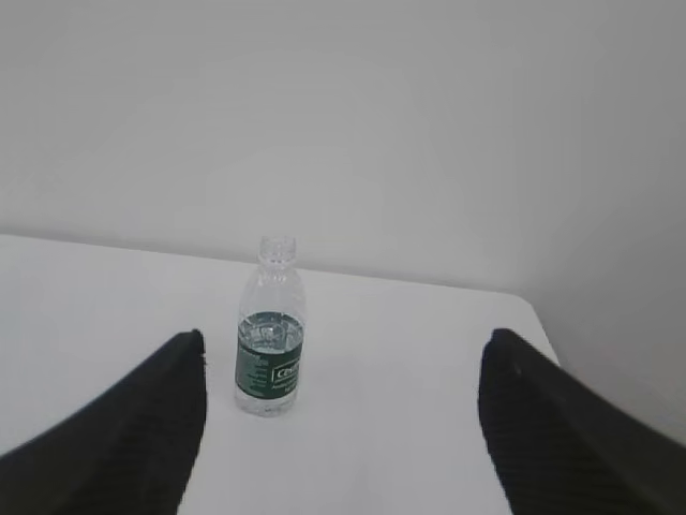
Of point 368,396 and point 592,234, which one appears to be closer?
point 368,396

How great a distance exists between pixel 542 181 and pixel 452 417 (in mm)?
317

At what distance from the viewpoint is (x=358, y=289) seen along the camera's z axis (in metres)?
0.692

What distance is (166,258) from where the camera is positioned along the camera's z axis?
0.692m

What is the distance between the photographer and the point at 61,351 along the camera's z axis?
1.719 ft

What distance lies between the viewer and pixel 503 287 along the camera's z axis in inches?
29.36

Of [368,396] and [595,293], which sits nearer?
[368,396]

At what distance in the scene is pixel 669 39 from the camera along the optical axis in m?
0.568

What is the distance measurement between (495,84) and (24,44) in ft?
1.713

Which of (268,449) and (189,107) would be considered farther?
(189,107)

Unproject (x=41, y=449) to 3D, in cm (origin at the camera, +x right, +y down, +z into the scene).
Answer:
(-4.2, 2.9, 7.3)

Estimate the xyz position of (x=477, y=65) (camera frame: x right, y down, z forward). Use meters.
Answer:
(0.146, -0.191, 0.585)

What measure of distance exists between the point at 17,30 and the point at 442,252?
1.846 ft

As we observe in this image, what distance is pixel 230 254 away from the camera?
72.5 centimetres

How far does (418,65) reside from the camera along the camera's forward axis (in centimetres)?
58.6

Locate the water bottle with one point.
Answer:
(269, 341)

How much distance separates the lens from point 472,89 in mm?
599
